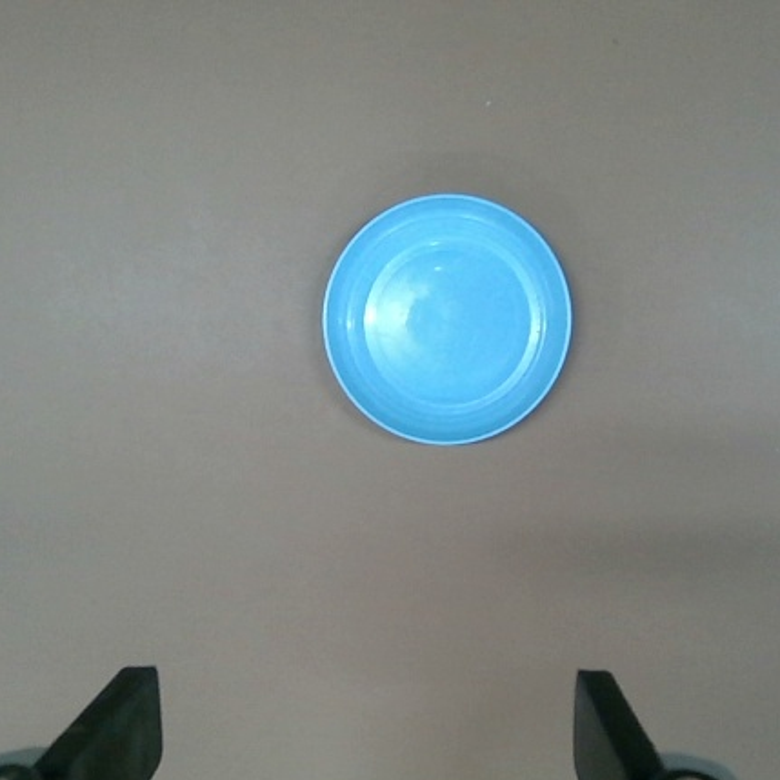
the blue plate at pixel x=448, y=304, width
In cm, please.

19.8 centimetres wide.

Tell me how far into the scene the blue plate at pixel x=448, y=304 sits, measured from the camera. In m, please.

The camera is 0.584 metres from the blue plate at pixel x=448, y=304.

